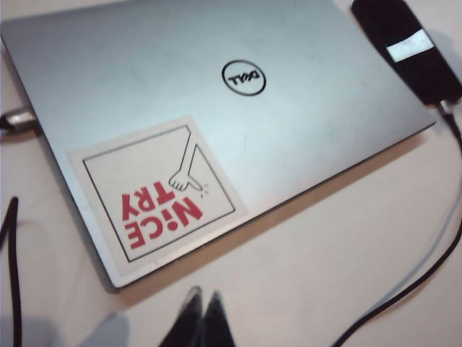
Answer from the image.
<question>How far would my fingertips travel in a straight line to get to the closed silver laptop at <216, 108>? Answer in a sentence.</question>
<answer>Measured at the fingertips, my distance to the closed silver laptop at <216, 108> is 7.6 in.</answer>
